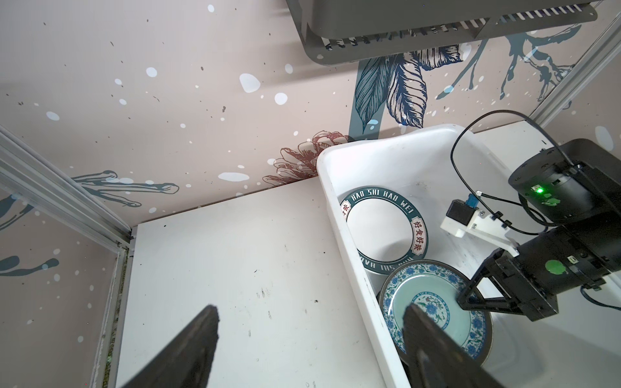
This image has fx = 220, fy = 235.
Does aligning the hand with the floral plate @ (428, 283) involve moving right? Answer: Yes.
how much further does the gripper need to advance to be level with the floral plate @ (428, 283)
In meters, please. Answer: 0.193
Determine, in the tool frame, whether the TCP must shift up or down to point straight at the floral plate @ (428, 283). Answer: down
